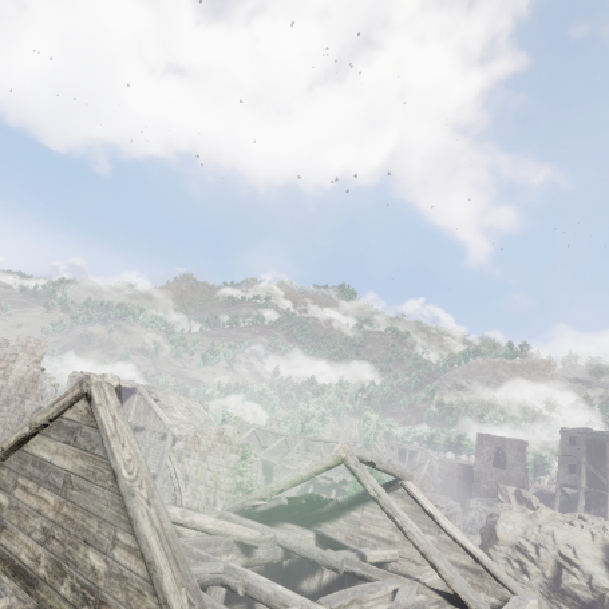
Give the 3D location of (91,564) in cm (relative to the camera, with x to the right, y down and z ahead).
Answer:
(-276, 337, 522)

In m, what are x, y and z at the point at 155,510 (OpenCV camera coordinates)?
(-1.87, 2.59, 5.13)

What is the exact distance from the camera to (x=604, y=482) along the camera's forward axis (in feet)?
142

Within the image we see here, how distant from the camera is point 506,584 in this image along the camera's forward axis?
14145mm

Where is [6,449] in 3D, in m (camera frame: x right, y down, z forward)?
(-5.36, 2.63, 7.17)

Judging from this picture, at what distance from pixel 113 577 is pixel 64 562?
1095mm

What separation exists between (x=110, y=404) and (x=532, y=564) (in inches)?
955

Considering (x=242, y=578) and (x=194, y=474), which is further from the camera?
(x=194, y=474)

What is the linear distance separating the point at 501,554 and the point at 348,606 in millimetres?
18594

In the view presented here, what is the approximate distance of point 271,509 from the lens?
14621 millimetres

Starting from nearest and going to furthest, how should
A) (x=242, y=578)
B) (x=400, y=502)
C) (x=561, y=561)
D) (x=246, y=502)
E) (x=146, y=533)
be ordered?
(x=146, y=533) → (x=242, y=578) → (x=246, y=502) → (x=400, y=502) → (x=561, y=561)

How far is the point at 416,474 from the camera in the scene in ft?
172

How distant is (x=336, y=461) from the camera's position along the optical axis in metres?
13.8

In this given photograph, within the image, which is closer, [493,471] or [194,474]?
[194,474]

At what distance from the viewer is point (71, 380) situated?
35.7 metres

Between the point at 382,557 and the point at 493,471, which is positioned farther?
the point at 493,471

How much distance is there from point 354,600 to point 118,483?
6440 millimetres

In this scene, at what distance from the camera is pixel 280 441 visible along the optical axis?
49.9 meters

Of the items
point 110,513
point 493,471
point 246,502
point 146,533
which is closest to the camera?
point 146,533

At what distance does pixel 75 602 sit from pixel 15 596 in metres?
1.03

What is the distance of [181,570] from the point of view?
4632 millimetres

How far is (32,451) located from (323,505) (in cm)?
1297

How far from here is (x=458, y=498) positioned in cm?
6138
